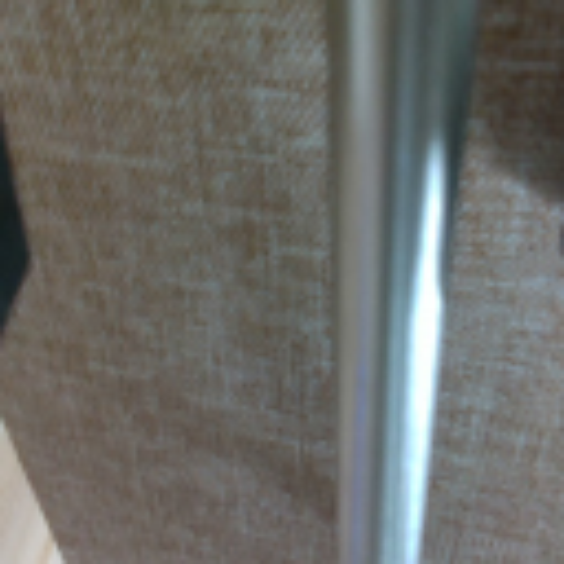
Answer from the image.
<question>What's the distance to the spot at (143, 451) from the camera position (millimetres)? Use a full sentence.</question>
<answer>The spot at (143, 451) sits 133mm from the camera.</answer>
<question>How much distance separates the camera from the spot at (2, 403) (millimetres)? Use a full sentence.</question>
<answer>The camera is separated from the spot at (2, 403) by 140mm.</answer>
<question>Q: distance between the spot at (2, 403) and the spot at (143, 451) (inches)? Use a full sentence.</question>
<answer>The real-world distance between the spot at (2, 403) and the spot at (143, 451) is approximately 1.5in.</answer>
